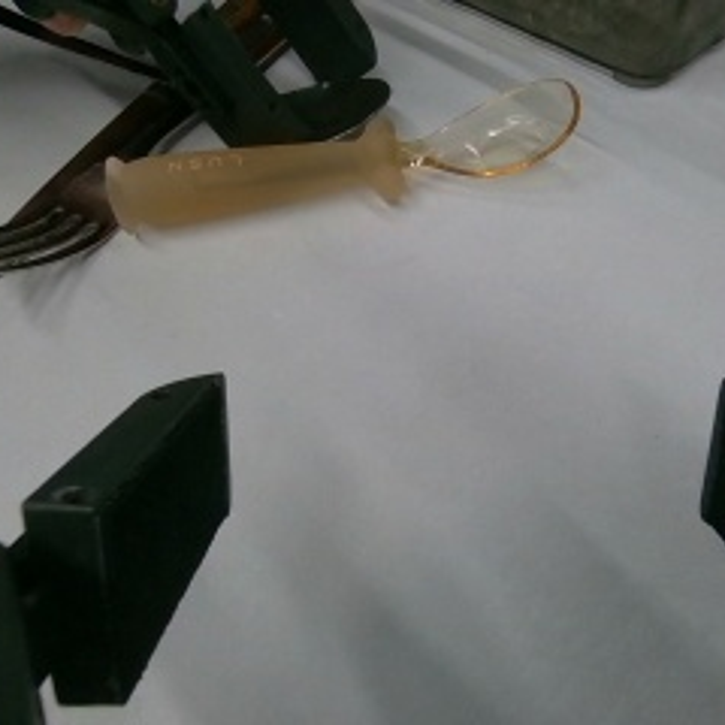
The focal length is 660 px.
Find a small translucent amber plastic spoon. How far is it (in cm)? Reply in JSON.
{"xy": [173, 188], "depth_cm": 17.4}
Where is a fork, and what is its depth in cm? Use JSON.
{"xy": [61, 225], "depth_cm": 18.3}
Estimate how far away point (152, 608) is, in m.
0.072
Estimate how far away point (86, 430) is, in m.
0.147
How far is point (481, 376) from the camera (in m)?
0.147
